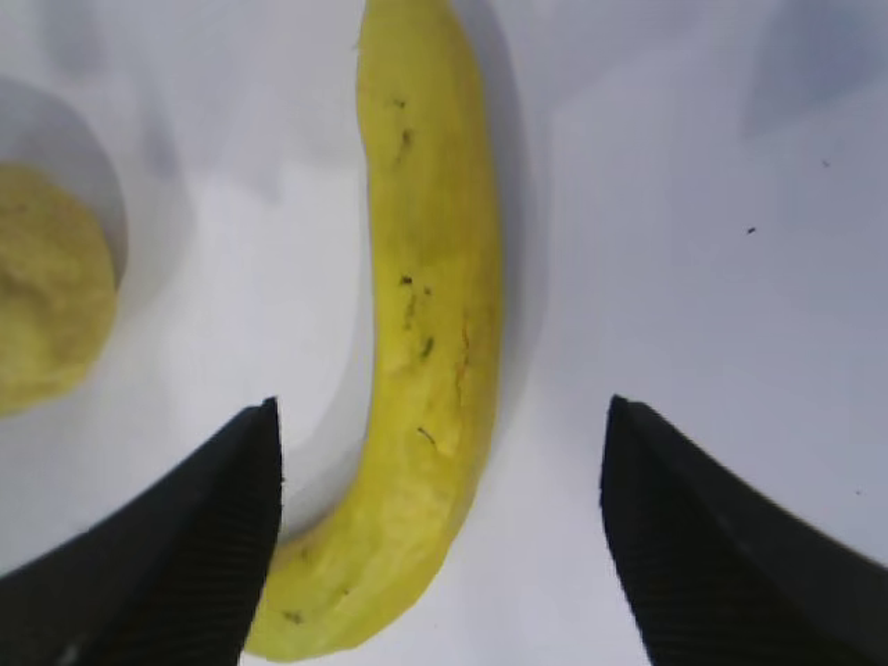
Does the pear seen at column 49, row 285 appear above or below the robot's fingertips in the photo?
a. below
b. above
b
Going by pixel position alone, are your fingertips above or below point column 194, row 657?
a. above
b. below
a
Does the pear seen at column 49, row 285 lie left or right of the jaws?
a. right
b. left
b
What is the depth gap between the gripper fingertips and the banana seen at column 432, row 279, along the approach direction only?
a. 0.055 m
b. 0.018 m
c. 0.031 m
a
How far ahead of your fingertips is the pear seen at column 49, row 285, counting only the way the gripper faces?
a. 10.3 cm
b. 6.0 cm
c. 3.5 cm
b
